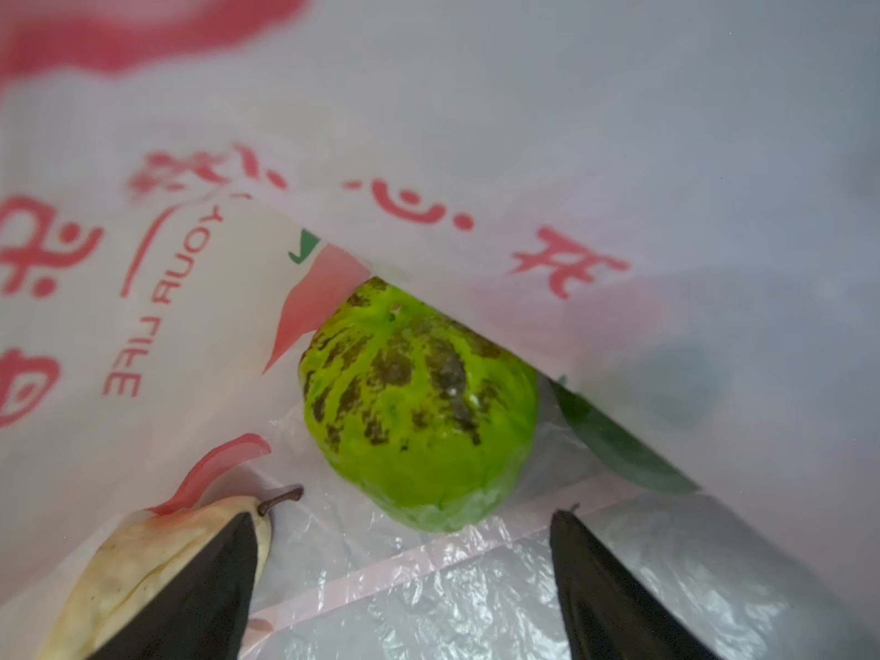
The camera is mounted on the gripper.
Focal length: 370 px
Q1. If the arm on the image's left takes whichever of the two is further left, which does it take, the cream pear at (144, 560) or the green bumpy fruit at (418, 400)?
A1. The cream pear.

Q2. If you moved straight from the lens to each object at the same pace, which trip, to the cream pear at (144, 560) or the green bumpy fruit at (418, 400), would be slower?
A2. The cream pear.

Q3. If this photo were rotated 90 degrees clockwise, would the cream pear at (144, 560) be below or above the green bumpy fruit at (418, 400)?
A3. Above.

